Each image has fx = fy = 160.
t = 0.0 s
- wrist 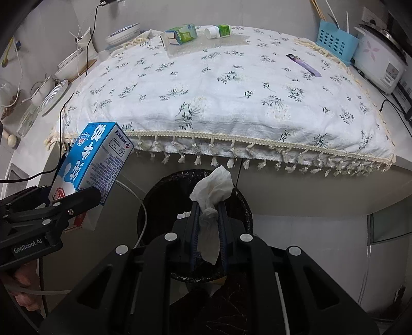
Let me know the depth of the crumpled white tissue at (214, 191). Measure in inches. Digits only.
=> 4.8
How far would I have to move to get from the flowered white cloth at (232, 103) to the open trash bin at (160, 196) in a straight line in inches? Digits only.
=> 12.3
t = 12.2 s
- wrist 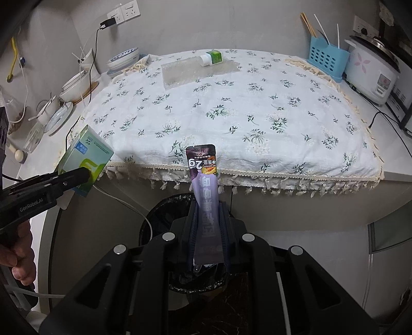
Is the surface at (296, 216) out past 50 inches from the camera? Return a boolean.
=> False
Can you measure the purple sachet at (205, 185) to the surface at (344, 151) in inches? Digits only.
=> 10.9
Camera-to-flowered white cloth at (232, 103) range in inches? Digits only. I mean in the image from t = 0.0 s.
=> 8.2
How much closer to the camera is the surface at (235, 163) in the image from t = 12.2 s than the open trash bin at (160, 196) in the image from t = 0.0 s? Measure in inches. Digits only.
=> 6.4
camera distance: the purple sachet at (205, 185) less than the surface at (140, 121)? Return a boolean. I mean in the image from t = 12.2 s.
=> True
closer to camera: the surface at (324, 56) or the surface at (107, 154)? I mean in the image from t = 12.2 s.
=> surface at (107, 154)
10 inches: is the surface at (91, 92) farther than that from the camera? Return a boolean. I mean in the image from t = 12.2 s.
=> True
